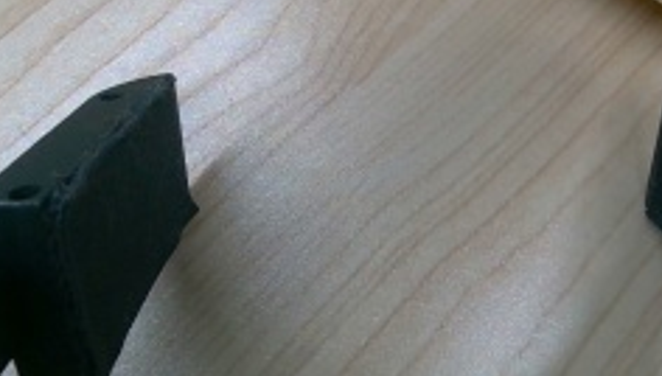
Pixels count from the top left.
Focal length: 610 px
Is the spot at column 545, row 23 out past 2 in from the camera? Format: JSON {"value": true}
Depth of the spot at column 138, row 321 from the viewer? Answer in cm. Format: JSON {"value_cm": 10.4}
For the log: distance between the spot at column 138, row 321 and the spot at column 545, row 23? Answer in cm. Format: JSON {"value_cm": 9.3}
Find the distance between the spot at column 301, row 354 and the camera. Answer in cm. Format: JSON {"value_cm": 10.1}
